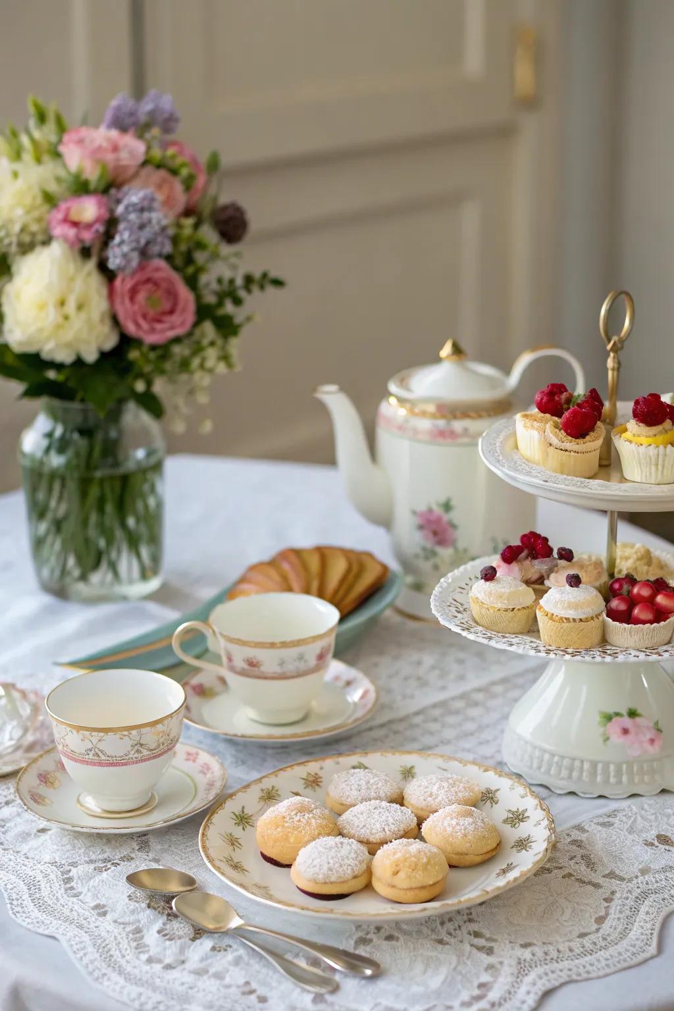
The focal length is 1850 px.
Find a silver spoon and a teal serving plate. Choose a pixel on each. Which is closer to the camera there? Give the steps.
Silver spoon: at (232, 922), depth ≈ 114.0 cm
Teal serving plate: at (162, 635), depth ≈ 149.8 cm
Compare the depths: 114.0 < 149.8
Closer: silver spoon
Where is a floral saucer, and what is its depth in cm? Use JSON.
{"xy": [170, 792], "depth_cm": 127.5}
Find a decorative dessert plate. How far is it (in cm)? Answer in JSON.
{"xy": [366, 903], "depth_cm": 114.2}
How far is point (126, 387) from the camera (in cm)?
155.9
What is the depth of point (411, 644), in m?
1.548
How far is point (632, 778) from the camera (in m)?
1.293
